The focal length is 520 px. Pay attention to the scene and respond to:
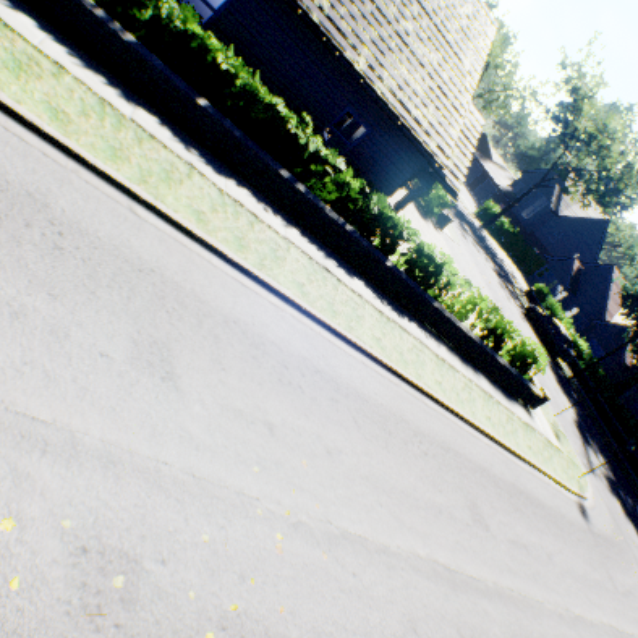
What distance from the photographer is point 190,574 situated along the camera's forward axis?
18.7 ft

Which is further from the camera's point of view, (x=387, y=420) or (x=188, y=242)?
(x=387, y=420)

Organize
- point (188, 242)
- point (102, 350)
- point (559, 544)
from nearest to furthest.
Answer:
1. point (102, 350)
2. point (188, 242)
3. point (559, 544)

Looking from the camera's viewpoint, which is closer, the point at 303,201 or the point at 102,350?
the point at 102,350

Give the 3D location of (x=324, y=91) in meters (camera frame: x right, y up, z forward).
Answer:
(0.21, 6.40, 14.00)

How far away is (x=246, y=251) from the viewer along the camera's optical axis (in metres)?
10.3

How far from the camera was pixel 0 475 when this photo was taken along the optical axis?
4920mm

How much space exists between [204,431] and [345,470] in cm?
278

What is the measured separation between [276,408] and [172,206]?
3.95 metres

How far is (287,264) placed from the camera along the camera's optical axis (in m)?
11.3

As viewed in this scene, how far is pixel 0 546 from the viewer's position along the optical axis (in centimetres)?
463

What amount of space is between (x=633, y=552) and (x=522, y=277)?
35.7 metres

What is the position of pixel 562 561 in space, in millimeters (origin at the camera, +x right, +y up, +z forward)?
(6411, -6239, 13529)

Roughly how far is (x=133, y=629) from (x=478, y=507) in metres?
8.50

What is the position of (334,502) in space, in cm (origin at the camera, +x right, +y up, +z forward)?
(29, -268, 801)

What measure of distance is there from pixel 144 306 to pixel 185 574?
134 inches

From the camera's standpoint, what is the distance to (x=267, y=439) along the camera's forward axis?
304 inches

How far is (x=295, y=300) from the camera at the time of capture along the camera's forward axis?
1060 cm

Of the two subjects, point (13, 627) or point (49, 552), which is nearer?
point (13, 627)

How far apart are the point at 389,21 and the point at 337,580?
14.0 metres

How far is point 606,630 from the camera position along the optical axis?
13.0 m

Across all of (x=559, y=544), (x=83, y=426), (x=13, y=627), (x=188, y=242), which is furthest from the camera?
(x=559, y=544)

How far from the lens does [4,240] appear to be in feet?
20.8
